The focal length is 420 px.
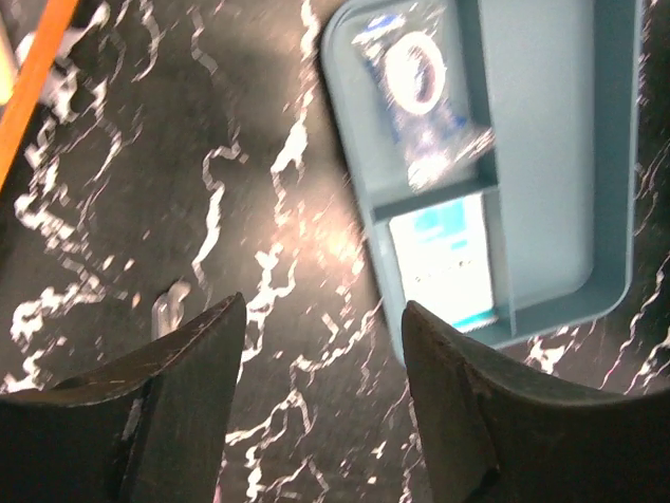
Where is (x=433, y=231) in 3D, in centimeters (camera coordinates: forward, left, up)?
(25.4, -6.0, 1.2)

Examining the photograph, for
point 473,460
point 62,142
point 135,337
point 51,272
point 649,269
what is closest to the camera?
point 473,460

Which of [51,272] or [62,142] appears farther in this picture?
[51,272]

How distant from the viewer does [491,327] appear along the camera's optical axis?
0.932 ft

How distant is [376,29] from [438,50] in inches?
1.39

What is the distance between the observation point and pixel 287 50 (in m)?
0.212

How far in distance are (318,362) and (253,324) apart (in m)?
0.055

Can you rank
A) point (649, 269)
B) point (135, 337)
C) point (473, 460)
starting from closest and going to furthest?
point (473, 460) → point (135, 337) → point (649, 269)

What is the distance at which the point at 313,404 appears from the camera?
30.2cm

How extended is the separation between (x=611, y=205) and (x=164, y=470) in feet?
0.906

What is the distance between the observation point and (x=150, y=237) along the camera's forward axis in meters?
0.239

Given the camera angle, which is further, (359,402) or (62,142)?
(359,402)

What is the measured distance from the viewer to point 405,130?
21.7cm

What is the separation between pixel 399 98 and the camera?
214 millimetres

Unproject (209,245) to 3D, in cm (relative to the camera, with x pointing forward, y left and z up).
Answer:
(24.6, 7.5, 0.3)

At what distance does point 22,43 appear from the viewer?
0.193 meters

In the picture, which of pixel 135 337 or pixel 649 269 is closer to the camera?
pixel 135 337

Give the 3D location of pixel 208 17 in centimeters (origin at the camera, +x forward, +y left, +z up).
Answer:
(20.1, 6.2, 11.5)

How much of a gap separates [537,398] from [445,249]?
0.204 metres

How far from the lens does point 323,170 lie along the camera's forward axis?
23.8 centimetres

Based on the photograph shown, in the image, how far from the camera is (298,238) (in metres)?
0.251

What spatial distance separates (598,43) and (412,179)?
129mm

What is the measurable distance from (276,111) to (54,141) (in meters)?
0.117
